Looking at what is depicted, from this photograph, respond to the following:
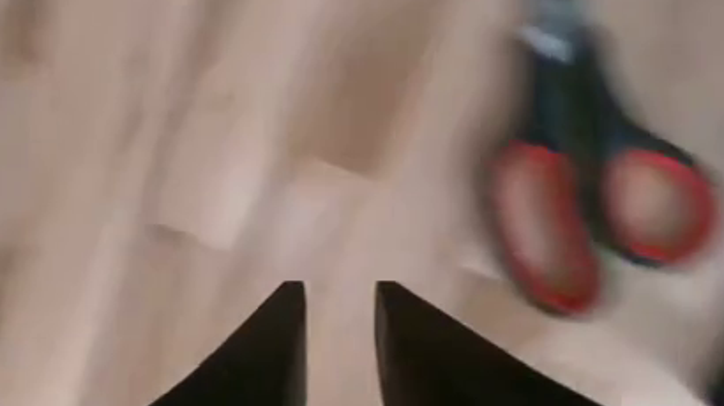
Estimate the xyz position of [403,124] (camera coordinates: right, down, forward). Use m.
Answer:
(0.014, -0.029, 0.212)

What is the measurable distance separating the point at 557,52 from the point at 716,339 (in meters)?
0.123

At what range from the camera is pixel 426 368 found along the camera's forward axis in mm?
78

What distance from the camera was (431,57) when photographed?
20.6 centimetres

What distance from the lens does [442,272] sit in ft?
0.737

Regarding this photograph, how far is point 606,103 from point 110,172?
0.602 feet

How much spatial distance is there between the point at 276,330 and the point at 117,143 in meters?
0.163

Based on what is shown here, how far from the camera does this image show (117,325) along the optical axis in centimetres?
23.3

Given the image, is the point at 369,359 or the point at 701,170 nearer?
the point at 701,170

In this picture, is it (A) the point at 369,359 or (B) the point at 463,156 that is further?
(A) the point at 369,359

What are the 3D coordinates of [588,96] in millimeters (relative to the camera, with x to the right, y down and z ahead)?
(76, -36, 204)

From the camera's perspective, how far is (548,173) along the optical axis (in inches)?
8.41

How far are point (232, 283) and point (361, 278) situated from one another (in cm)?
5.2

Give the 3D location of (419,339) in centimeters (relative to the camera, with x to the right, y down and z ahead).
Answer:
(0.8, 1.9, 8.1)

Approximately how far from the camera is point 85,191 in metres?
0.219

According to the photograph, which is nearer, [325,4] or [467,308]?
[325,4]

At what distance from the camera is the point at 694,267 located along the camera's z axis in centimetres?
22.2

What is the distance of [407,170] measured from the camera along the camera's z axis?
0.216 meters

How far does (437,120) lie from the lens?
21.1cm

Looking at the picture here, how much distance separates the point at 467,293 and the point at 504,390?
16.2 centimetres
